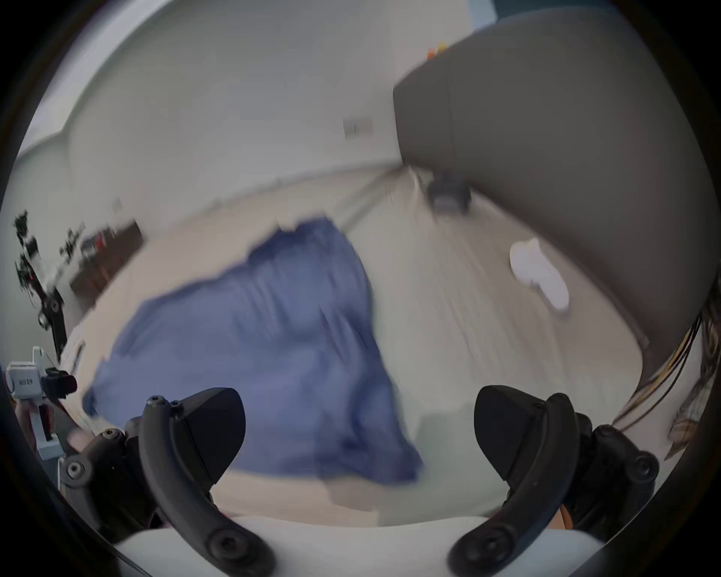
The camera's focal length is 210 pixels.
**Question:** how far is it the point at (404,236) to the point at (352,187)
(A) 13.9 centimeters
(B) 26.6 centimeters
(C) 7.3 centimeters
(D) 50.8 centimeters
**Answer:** D

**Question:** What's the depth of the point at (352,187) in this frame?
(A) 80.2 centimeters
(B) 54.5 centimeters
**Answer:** A

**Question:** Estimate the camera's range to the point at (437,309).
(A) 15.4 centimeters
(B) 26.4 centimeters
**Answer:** B

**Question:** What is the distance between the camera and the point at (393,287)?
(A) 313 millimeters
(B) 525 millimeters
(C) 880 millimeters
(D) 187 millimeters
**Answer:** A

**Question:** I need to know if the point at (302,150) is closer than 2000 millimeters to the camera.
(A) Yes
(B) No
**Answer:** A

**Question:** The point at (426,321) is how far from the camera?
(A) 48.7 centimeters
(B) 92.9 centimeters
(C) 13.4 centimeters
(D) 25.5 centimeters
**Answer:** D

